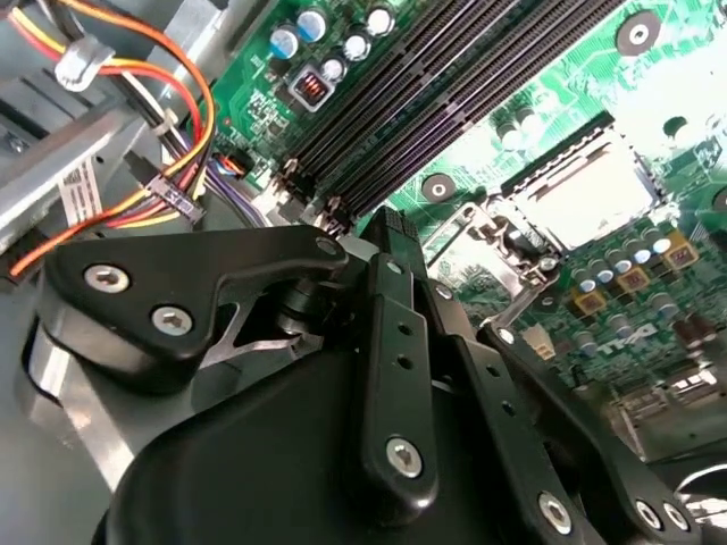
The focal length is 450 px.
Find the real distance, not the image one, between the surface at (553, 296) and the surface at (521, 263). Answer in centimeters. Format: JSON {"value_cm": 3.0}
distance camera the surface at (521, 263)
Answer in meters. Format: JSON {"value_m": 0.177}
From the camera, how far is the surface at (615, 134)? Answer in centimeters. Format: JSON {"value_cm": 14.4}
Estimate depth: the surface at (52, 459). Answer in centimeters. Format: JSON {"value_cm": 16.4}
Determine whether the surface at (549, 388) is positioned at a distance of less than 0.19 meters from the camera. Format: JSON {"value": true}
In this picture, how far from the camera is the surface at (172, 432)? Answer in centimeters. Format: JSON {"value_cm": 6.0}
